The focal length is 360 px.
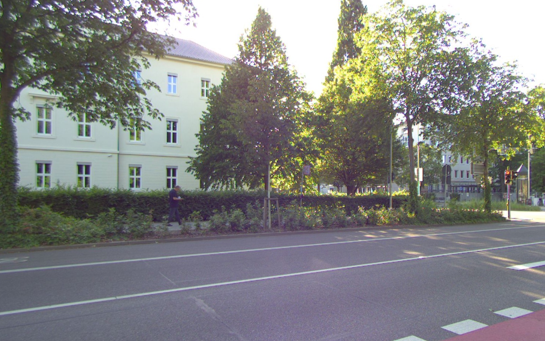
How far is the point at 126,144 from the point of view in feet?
104

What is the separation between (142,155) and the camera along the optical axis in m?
32.1

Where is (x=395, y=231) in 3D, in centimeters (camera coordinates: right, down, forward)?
(475, 225, 1377)

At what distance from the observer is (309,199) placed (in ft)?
72.6

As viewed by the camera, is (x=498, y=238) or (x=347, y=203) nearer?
(x=498, y=238)

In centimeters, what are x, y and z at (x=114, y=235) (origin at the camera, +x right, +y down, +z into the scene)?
(-502, 200, 1180)

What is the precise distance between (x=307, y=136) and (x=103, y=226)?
1410cm

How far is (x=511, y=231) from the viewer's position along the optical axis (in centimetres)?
1297

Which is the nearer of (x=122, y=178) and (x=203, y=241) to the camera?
(x=203, y=241)

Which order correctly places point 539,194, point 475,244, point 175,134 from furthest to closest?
point 539,194, point 175,134, point 475,244

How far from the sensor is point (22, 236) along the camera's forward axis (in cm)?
1046

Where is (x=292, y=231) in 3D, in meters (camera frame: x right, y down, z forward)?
(0.77, 2.27, 13.96)

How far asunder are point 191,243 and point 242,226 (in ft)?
13.6

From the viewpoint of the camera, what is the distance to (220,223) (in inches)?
532

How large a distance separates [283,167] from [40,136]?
19.2 meters

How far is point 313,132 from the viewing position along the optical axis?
2393cm

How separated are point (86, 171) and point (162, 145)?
639 cm

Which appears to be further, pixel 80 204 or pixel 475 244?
pixel 80 204

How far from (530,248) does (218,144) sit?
18840 mm

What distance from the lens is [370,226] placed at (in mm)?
16202

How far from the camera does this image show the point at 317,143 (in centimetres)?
2362

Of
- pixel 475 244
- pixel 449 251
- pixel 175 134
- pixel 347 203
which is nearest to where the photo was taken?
pixel 449 251

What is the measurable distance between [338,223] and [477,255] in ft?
27.1
